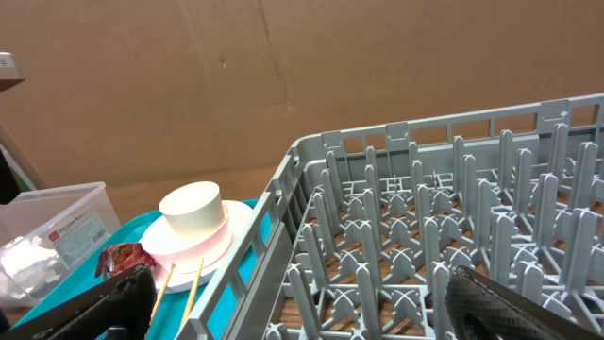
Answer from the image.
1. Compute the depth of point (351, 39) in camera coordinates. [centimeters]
That's 51 cm.
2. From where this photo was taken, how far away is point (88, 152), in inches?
30 in or so.
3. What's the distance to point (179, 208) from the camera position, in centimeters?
Point (179, 208) sits about 37 cm away.
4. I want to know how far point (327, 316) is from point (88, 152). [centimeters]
roughly 75 cm
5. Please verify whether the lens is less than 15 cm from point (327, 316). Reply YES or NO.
NO
